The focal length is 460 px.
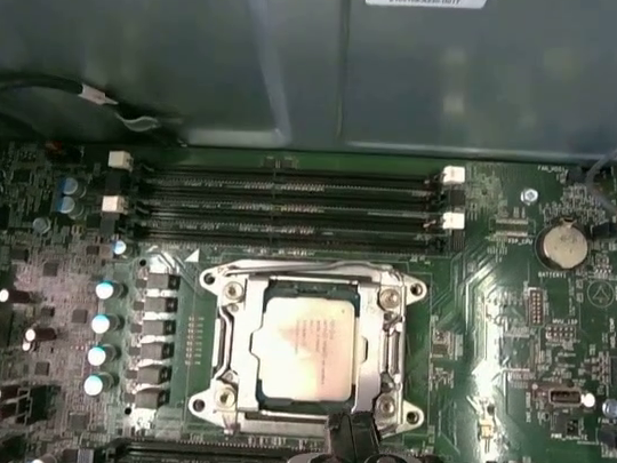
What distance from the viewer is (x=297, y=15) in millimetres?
125

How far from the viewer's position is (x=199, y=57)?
15.1 cm

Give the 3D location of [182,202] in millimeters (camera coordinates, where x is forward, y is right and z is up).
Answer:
(214, -59, 13)

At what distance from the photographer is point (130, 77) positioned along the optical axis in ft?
0.547

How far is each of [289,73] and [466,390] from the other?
15.0cm

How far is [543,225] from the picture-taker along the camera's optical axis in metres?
0.207

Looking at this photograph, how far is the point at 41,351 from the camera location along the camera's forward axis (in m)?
0.204

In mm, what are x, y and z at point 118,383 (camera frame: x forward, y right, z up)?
(201, -85, -68)

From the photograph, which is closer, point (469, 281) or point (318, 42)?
point (318, 42)

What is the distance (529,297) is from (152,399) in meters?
0.173

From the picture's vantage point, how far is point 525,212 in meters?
0.209

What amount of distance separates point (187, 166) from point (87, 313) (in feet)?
0.268

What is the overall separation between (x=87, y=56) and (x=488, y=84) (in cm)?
13.4

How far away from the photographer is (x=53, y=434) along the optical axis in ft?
0.649

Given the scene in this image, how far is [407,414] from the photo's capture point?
7.69 inches

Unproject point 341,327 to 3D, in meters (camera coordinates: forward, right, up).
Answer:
(0.194, 0.014, -0.041)

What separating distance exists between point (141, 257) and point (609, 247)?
21.7 centimetres

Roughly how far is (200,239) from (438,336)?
0.382 ft

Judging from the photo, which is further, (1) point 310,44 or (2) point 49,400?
(2) point 49,400

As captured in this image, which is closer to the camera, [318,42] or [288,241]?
[318,42]

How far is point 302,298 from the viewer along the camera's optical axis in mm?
196
